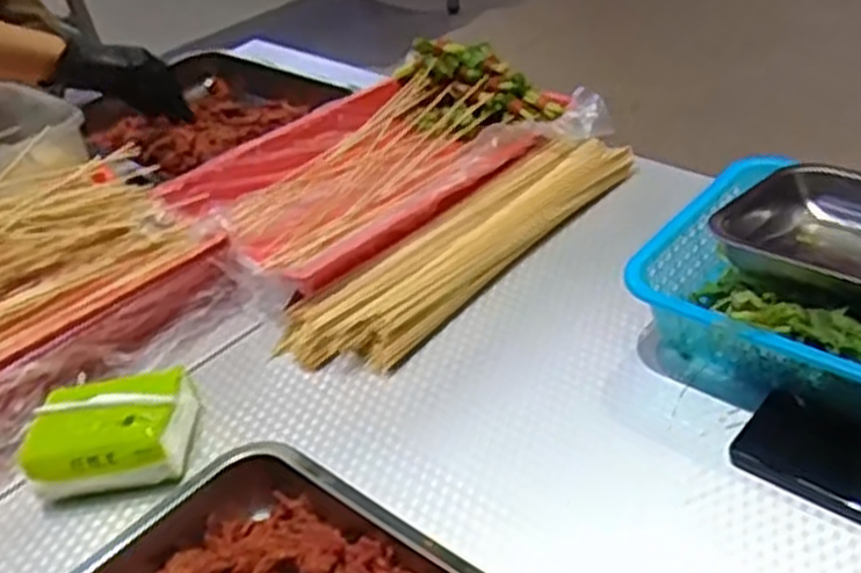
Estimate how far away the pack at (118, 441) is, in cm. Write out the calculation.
Endpoints: (16, 453), (197, 419)
Physical span: about 13.7 cm
Span in pixels = sqrt((197 - 16)^2 + (453 - 419)^2) = 184 px
Focal length: about 930 px
Distance = focal length * physical span / span in pixels = 930 * 13.7 / 184 = 69.2 cm
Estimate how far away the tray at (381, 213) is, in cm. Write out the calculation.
Endpoints: (253, 263), (535, 123)
Physical span: about 32.2 cm
Span in pixels = sqrt((535 - 253)^2 + (263 - 123)^2) = 315 px
Distance = focal length * physical span / span in pixels = 930 * 32.2 / 315 = 95.1 cm
